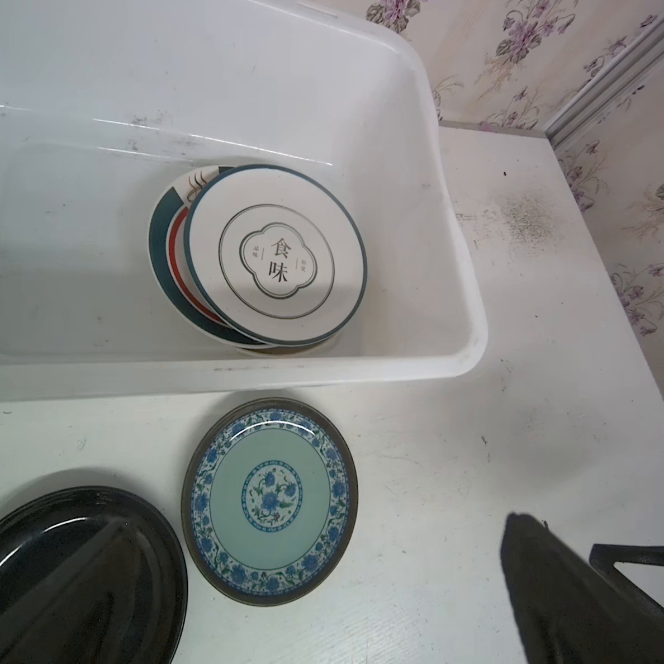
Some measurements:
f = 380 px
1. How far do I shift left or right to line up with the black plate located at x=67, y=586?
Left by 2 inches
